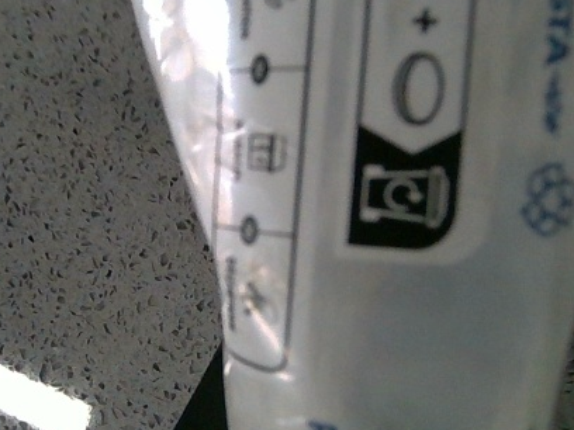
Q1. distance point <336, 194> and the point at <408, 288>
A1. About 1.3 cm

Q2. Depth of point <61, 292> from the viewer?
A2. About 16.3 cm

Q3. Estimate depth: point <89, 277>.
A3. About 16.1 cm

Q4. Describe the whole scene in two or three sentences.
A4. A shiny, whitish plastic package with printed symbols and some blue markings fills much of the view, close to the camera and slightly blurry. Behind it is a grey surface covered in dark speckles. A bright white patch shows in the lower left corner.

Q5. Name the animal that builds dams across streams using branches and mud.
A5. The beaver

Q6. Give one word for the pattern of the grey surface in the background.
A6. Speckled

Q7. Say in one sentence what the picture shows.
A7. The picture shows a close-up of a pale plastic package with black and blue printing in front of a grey speckled surface.

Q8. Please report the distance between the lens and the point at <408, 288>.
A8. About 6.3 cm

